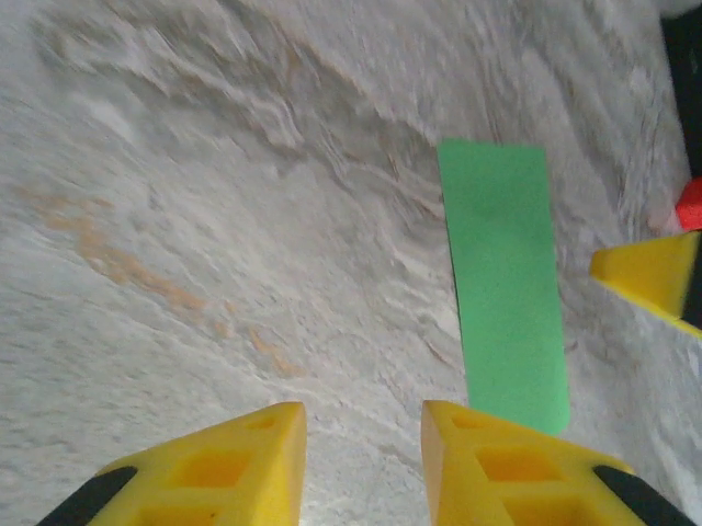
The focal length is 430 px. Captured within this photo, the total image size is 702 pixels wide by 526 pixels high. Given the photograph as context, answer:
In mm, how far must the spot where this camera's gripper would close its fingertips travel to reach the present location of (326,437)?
114

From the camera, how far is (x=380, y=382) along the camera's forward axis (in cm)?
21.6

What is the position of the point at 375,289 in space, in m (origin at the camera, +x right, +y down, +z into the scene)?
(0.010, 0.013, 0.219)

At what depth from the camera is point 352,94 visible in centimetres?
22.1

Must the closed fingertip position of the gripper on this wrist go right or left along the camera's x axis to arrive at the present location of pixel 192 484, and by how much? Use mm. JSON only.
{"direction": "left", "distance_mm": 27}

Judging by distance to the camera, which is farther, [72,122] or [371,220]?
[371,220]

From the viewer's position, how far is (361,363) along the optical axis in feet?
0.691

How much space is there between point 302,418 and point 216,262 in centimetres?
10.5

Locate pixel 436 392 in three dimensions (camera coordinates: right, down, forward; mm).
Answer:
(44, 71, 237)

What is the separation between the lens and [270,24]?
0.647ft

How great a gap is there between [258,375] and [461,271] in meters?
0.135

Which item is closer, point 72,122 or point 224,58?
point 72,122

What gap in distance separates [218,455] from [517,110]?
0.303 m

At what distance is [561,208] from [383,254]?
0.580 ft

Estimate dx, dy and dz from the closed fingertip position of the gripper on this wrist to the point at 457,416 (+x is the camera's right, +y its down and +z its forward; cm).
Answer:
(1.8, -0.6, -1.2)

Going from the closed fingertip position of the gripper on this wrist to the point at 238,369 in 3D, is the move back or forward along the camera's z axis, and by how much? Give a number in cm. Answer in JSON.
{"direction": "forward", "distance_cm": 8.4}

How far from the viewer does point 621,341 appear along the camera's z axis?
1.185 feet

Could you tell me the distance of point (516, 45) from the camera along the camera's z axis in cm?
30.9

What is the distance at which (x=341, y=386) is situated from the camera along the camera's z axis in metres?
0.203

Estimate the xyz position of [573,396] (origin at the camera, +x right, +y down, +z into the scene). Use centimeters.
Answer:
(15.9, 9.7, 31.3)

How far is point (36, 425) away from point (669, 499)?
0.492 m

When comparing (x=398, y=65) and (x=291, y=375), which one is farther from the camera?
(x=398, y=65)

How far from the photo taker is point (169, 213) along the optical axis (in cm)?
16.6

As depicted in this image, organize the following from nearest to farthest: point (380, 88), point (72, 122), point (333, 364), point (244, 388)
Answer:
point (72, 122) < point (244, 388) < point (333, 364) < point (380, 88)

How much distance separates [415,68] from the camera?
0.813 ft

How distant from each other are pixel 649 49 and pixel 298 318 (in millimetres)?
488

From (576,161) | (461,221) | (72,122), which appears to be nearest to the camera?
(72,122)
